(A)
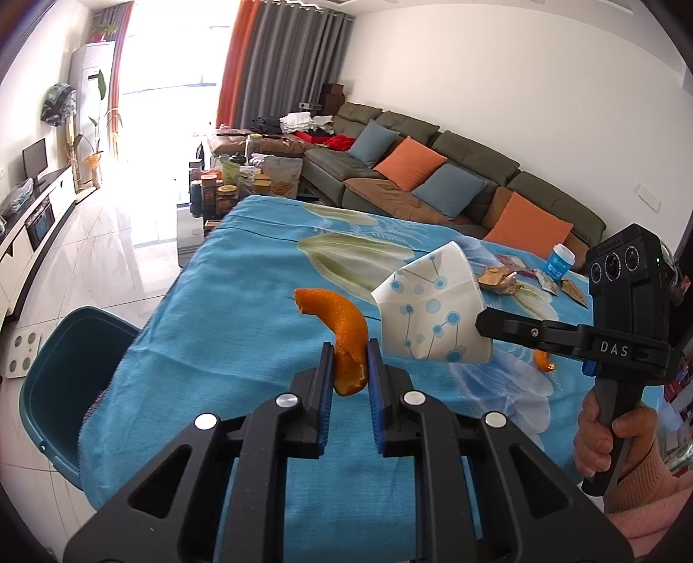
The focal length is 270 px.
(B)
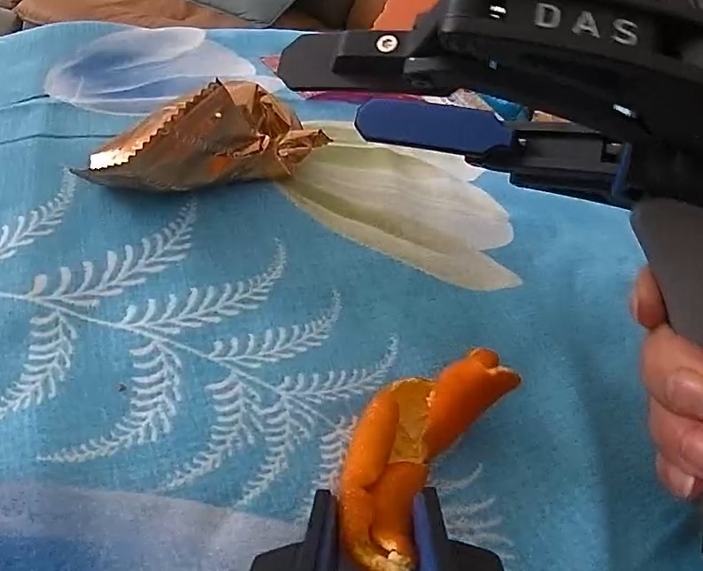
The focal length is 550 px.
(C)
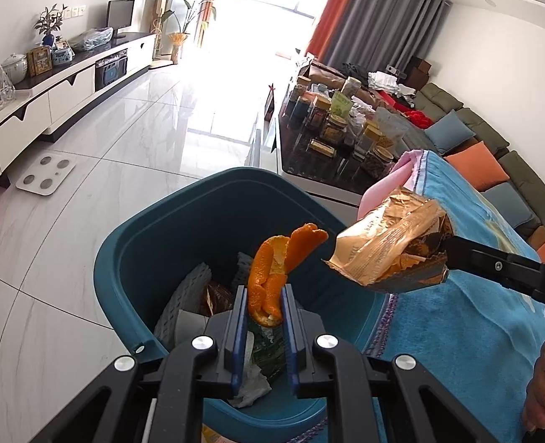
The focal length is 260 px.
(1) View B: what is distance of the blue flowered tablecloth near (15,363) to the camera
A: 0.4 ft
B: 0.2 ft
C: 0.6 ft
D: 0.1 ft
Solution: A
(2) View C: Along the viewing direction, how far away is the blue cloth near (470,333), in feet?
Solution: 0.4 ft
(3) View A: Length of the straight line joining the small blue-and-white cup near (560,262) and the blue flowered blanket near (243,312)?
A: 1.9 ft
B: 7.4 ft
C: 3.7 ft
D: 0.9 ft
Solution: A
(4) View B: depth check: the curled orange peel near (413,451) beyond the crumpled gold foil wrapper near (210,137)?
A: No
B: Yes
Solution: A
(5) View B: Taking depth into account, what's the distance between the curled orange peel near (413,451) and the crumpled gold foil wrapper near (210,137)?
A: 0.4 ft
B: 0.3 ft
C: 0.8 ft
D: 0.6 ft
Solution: A
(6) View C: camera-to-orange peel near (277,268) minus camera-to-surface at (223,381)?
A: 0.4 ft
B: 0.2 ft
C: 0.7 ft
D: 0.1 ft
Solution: B
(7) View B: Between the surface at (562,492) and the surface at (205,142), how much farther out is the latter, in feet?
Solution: 0.1 ft
